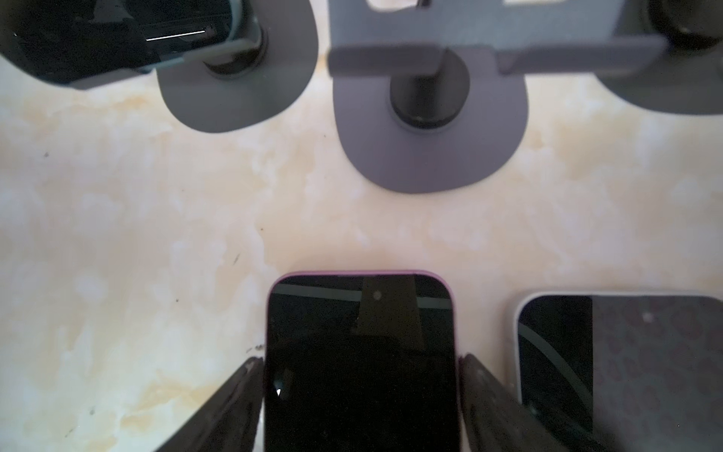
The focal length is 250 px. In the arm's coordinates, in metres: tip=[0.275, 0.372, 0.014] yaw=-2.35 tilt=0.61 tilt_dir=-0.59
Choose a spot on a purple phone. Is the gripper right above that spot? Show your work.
Purple phone: at (360, 387)
Spot straight below the gripper: (356, 371)
Error right in the picture ≈ 0.003 m
Error up in the picture ≈ -0.003 m
Picture right, in the arm's axes = (cos(yaw), sin(yaw)) = (cos(-2.35), sin(-2.35)) = (-0.703, -0.711)
Picture up, in the arm's axes = (-sin(yaw), cos(yaw)) = (0.711, -0.703)
Move = error right * picture right + error up * picture up = 0.003 * (-0.703, -0.711) + (-0.003) * (0.711, -0.703) = (-0.004, 0.000) m
Target = tip + move = (0.275, 0.372) + (-0.004, 0.000) = (0.271, 0.372) m
Length of the move = sqrt((-0.004)^2 + 0.000^2) = 0.004 m
Lined up (within 0.02 m)? 0.004 < 0.02, so yes
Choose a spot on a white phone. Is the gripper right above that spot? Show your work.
White phone: at (626, 372)
Spot straight below the gripper: (356, 371)
Error right in the picture ≈ 0.091 m
Error up in the picture ≈ 0.003 m
Picture right, in the arm's axes = (cos(yaw), sin(yaw)) = (cos(-2.35), sin(-2.35)) = (-0.703, -0.711)
Picture up, in the arm's axes = (-sin(yaw), cos(yaw)) = (0.711, -0.703)
Move = error right * picture right + error up * picture up = 0.091 * (-0.703, -0.711) + 0.003 * (0.711, -0.703) = (-0.062, -0.067) m
Target = tip + move = (0.275, 0.372) + (-0.062, -0.067) = (0.213, 0.305) m
Length of the move = sqrt((-0.062)^2 + (-0.067)^2) = 0.091 m
Lined up (within 0.02 m)? 0.091 >= 0.02, so no
